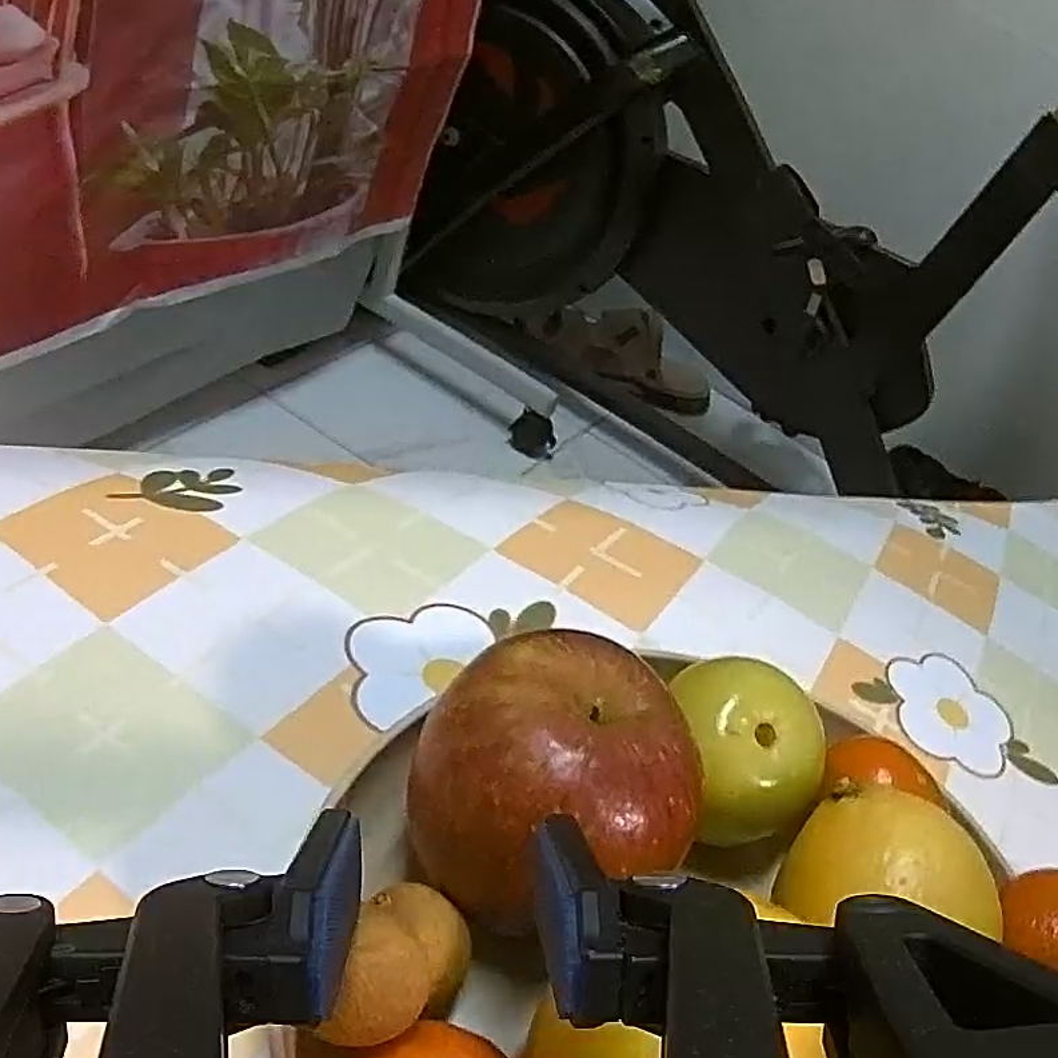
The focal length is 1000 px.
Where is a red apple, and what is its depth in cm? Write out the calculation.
Location: (554, 719)
Edges: (409, 832), (679, 712)
Size in the image = √((679 − 409)² + (832 − 712)²) = 295 px
Physical size ≈ 6.2 cm
Depth = focal length × physical size / size in the image = 1000 × 6.2 / 295 = 21.0 cm
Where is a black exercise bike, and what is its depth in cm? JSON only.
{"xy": [562, 188], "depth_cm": 114.2}
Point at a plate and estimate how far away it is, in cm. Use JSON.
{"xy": [502, 990], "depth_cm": 20.8}
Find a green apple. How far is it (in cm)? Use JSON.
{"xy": [754, 725], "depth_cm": 22.8}
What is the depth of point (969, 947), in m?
0.09
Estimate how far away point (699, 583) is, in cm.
33.7
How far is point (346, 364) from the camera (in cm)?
127.0
